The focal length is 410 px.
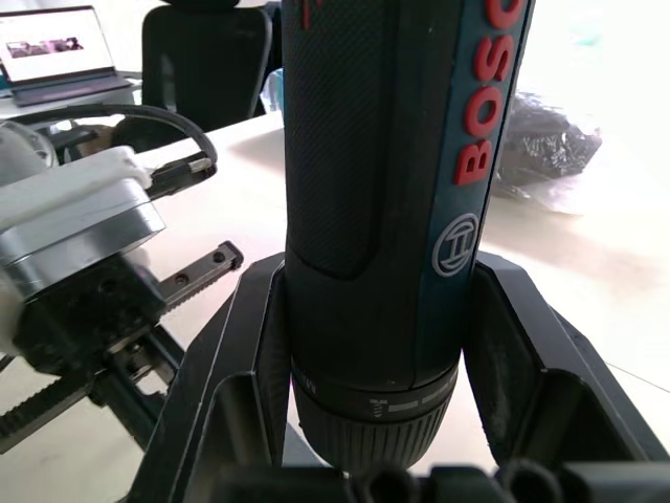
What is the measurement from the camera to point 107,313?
5.65 inches

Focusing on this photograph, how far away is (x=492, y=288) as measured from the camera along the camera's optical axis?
7.2 cm

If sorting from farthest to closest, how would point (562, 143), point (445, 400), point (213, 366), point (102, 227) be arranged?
1. point (562, 143)
2. point (102, 227)
3. point (445, 400)
4. point (213, 366)

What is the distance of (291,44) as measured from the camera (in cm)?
6.1

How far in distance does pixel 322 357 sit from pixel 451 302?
2.6cm

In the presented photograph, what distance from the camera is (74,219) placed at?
0.110m

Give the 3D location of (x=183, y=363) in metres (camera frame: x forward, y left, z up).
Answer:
(0.063, 0.023, -0.018)

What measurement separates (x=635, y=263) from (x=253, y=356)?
37.7cm

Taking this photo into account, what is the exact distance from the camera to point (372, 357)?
0.072 meters

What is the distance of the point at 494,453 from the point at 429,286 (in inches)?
1.32

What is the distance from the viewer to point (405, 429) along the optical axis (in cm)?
8.1

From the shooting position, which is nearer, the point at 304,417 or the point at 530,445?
the point at 530,445

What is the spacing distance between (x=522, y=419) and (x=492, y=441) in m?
0.014

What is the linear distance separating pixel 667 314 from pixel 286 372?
32.1 centimetres

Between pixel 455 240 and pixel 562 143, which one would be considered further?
pixel 562 143

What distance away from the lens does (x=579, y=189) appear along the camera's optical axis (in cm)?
39.1

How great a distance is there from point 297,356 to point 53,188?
0.267ft

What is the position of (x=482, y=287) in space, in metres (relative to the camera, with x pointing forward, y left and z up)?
(0.076, -0.027, -0.007)

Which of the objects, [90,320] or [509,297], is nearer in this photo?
[509,297]

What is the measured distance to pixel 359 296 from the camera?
0.220 feet

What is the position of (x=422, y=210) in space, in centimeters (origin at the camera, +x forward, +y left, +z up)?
(6.0, -1.3, 0.6)

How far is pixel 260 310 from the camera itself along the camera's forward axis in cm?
7.0

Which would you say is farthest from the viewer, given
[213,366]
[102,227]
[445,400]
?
[102,227]
